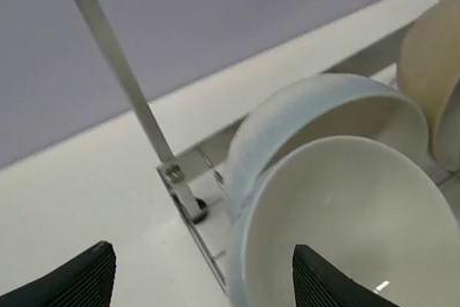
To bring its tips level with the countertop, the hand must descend 17.6 cm.
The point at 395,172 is 11.3 cm above the countertop.
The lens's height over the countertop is 30.0 cm.
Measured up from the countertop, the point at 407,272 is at 8.2 cm.
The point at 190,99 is 0.0 cm above the countertop.
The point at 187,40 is 4.9 cm above the countertop.
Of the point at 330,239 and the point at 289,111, the point at 330,239 is lower.
